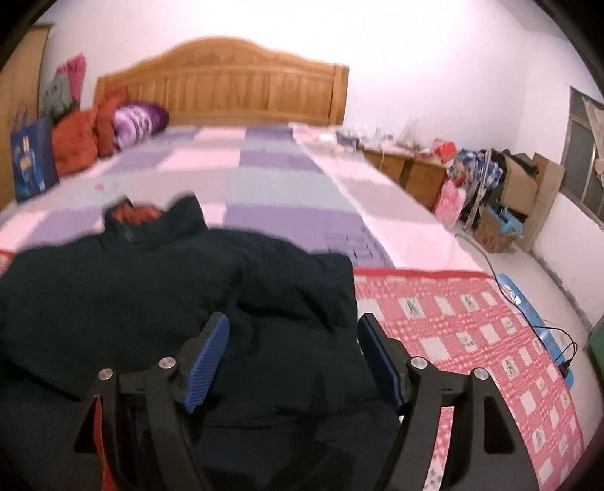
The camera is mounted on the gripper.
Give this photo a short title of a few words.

Dark garment on a bed

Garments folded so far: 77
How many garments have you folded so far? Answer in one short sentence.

I have folded 77 garments so far.

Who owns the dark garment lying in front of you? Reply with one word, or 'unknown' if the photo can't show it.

Unknown

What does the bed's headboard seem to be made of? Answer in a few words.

Light brown wood

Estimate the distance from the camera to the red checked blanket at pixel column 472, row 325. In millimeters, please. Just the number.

279

